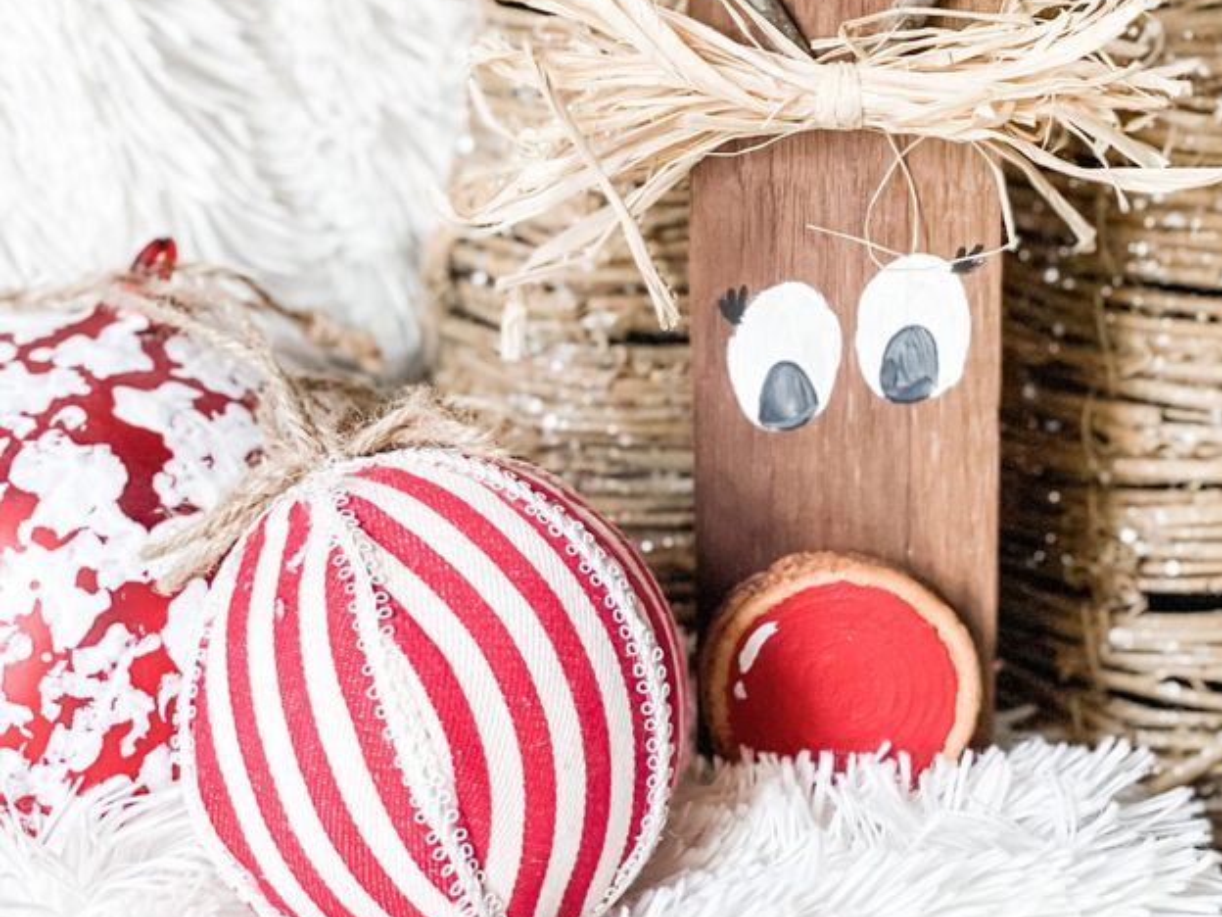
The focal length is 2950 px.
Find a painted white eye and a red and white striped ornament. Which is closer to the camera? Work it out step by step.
Painted white eye: at (782, 353), depth ≈ 57.3 cm
Red and white striped ornament: at (433, 708), depth ≈ 50.1 cm
Compare the depths: 50.1 < 57.3
Answer: red and white striped ornament
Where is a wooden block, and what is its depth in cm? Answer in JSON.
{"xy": [839, 283], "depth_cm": 57.0}
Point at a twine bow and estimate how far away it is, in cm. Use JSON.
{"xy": [766, 91], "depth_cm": 54.7}
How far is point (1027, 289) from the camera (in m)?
0.642
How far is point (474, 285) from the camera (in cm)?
67.9
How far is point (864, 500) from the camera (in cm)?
57.8
